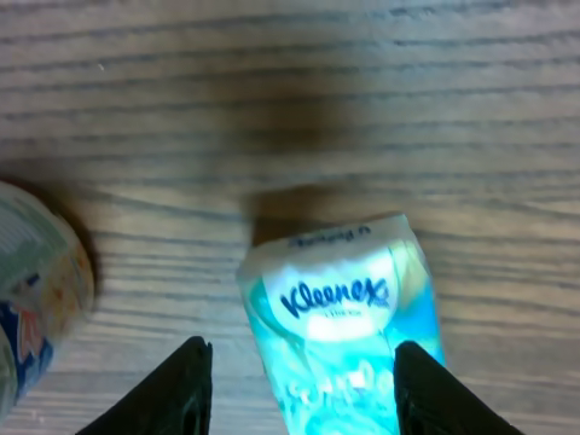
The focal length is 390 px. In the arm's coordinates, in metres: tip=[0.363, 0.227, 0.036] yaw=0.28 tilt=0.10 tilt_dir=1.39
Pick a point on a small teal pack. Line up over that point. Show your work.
Small teal pack: at (336, 282)
Spot straight below the gripper: (310, 322)
Gap right in the image ≈ 0.007 m
Gap up in the image ≈ 0.013 m
Image right, in the arm's axes = (cos(yaw), sin(yaw)) = (cos(0.28), sin(0.28)) = (0.961, 0.276)
Image up, in the arm's axes = (-sin(yaw), cos(yaw)) = (-0.276, 0.961)
Move = gap right × image right + gap up × image up = 0.007 × (0.961, 0.276) + 0.013 × (-0.276, 0.961) = (0.003, 0.014) m
Target = tip + move = (0.363, 0.227) + (0.003, 0.014) = (0.366, 0.241) m
Distance to move = √(0.003² + 0.014²) = 0.014 m
Lined up before the move (within 0.02 m)? 0.014 < 0.02, so yes
